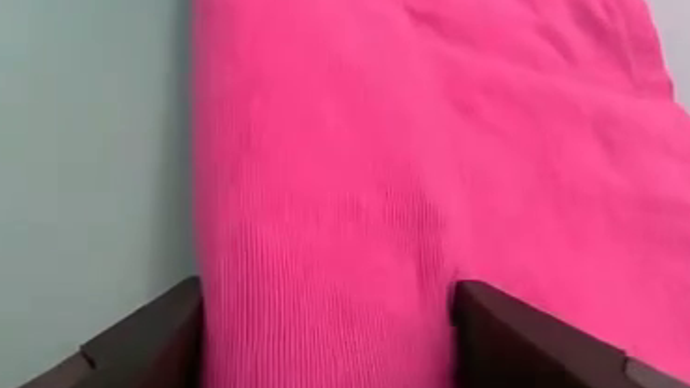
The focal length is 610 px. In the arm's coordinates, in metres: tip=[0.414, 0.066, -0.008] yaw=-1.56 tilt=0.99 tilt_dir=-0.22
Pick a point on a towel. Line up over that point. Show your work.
Towel: pixel (418, 183)
Where the gripper would land: (331, 304)
Error right in the image ≈ 0.014 m
Error up in the image ≈ 0.022 m
Image right, in the arm's axes = (cos(yaw), sin(yaw)) = (cos(-1.56), sin(-1.56)) = (0.011, -1.000)
Image up, in the arm's axes = (-sin(yaw), cos(yaw)) = (1.000, 0.011)
Move = error right × image right + error up × image up = 0.014 × (0.011, -1.000) + 0.022 × (1.000, 0.011) = (0.022, -0.014) m
Goal = tip + move = (0.414, 0.066) + (0.022, -0.014) = (0.436, 0.052) m
Length of the move = √(0.022² + (-0.014)²) = 0.026 m
Lined up already (within 0.02 m)? 0.026 ≥ 0.02, so no
